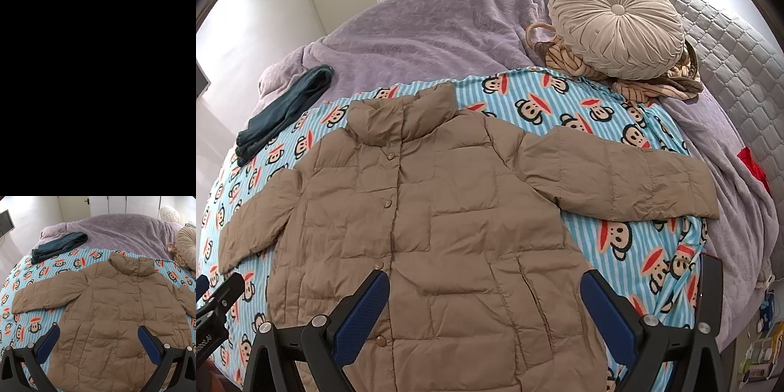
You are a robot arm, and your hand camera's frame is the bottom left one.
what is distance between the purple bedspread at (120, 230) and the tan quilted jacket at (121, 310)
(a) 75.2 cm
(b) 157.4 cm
(a) 75.2 cm

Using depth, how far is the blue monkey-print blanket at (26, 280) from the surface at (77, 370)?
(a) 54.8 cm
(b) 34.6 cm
(a) 54.8 cm

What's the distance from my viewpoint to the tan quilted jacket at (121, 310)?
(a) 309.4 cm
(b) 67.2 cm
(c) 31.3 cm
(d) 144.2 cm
(c) 31.3 cm

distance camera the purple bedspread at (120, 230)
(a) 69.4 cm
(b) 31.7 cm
(a) 69.4 cm

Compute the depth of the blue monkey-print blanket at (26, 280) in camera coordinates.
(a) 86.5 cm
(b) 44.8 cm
(b) 44.8 cm

